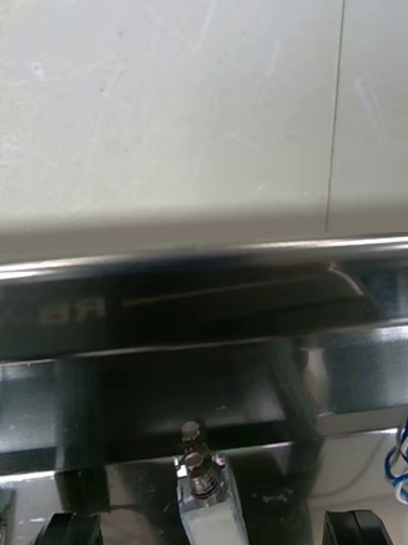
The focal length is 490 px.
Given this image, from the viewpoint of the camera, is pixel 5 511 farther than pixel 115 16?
Yes

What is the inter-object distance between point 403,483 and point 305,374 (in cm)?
4.5

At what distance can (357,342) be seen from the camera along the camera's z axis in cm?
9.6

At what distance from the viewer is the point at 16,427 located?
0.095m

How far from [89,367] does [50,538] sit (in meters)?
0.033

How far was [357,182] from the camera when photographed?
83 millimetres

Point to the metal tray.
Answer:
(232, 274)

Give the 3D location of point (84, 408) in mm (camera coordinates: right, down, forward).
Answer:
(-23, 26, 95)

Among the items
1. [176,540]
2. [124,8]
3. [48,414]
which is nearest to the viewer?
[124,8]

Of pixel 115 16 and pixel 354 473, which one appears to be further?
pixel 354 473

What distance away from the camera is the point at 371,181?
0.274 feet

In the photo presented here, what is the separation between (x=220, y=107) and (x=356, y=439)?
77mm

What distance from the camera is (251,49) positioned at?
7.3cm

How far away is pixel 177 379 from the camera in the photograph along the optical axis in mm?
94

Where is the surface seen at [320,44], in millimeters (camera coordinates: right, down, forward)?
(17, -34, 74)

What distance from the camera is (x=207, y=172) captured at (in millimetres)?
80

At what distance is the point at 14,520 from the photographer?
0.105 meters
